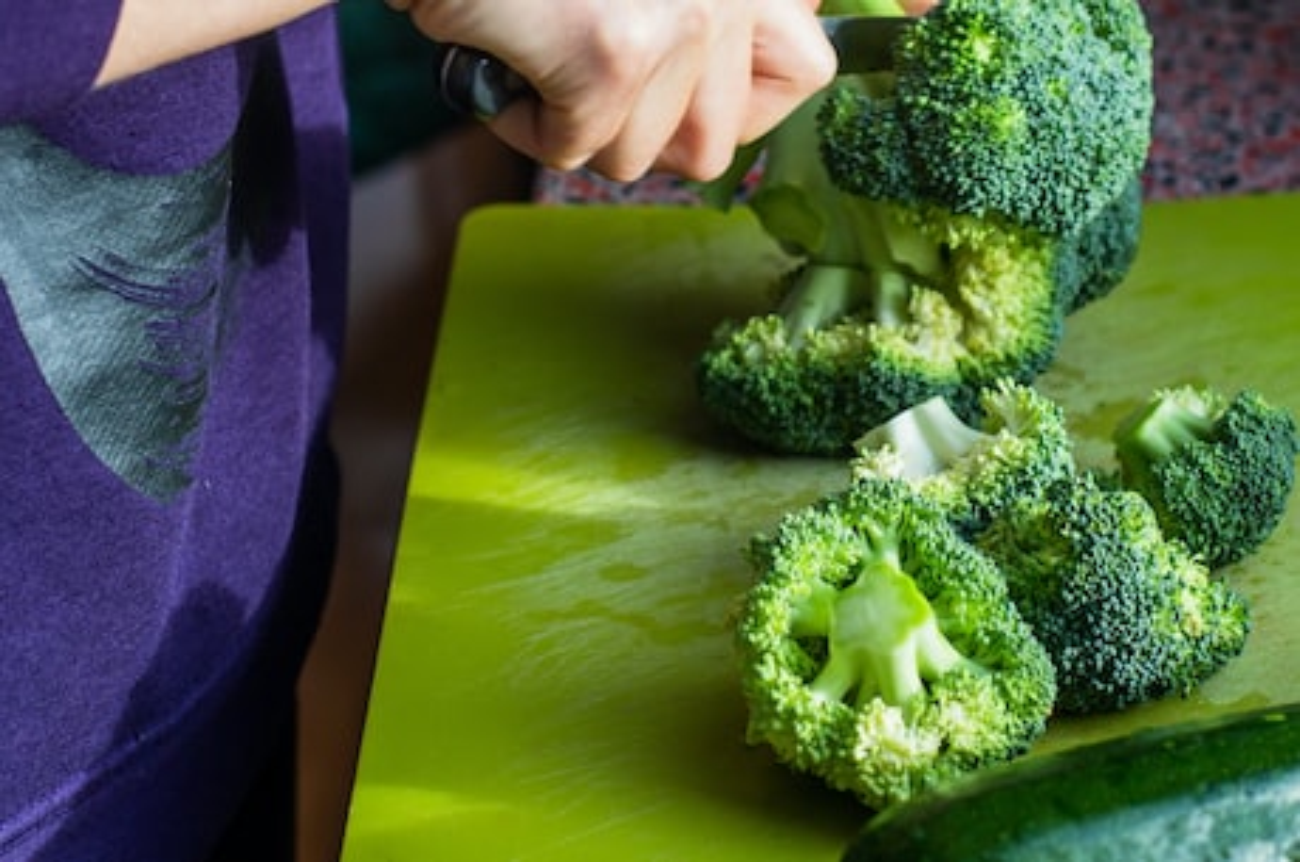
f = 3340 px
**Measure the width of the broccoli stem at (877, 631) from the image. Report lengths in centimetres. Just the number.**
3.8

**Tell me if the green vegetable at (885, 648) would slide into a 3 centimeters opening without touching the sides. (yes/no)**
No.

